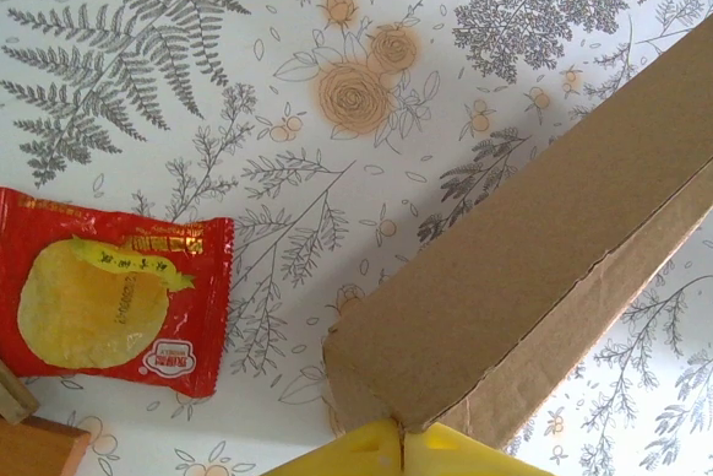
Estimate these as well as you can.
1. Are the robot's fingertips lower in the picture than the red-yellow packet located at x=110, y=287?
Yes.
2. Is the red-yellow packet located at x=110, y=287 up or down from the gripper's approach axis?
It's down.
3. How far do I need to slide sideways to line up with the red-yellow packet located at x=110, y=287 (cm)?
13.0 cm to the left, approximately.
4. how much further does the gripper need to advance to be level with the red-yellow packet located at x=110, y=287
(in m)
Estimated 0.118 m.
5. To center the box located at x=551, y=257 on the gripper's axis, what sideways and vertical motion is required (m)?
It's 0.033 m to the right and 0.027 m up.
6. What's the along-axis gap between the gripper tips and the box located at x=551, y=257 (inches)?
That'd be 1.1 in.
